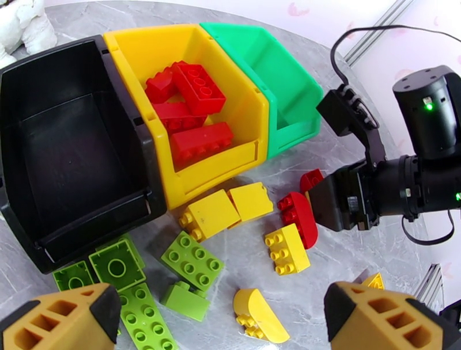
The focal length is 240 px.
1. would 140 mm of forward travel leave the gripper short of the green bricks @ 193,260
Yes or no?
No.
2. how far forward must the claw go to be level with the yellow bin @ 215,168
Use mm. No need to be exact.
Approx. 138 mm.
3. sideways + vertical offset from gripper axis to the black bin @ 143,149
Use mm. No need to be exact.
56 mm to the left / 31 mm up.
4. What's the forward offset of the black bin @ 143,149 from the fingertips along the tool axis? Use mm. No need to be exact.
Approx. 91 mm.
5. In order to align with the green bricks @ 193,260, should the arm translate left or right?
Left.
6. For the yellow bin @ 215,168, what's the left/right correction for the gripper? Use mm. No need to be exact.
9 mm to the left.
